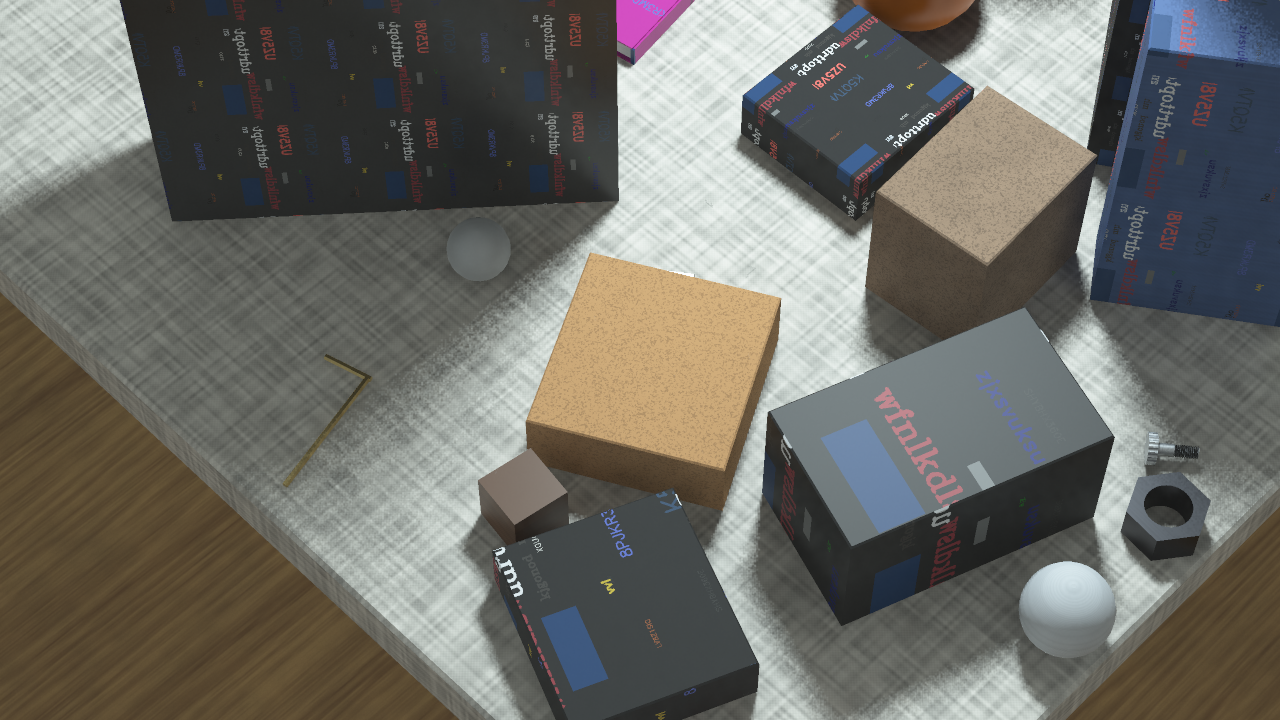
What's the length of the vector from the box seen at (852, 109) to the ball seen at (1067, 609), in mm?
roughly 279 mm

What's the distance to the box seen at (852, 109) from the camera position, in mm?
roughly 1264 mm

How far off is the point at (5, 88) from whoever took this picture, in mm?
roughly 1310 mm

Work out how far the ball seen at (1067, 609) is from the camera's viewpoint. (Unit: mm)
roughly 1106 mm

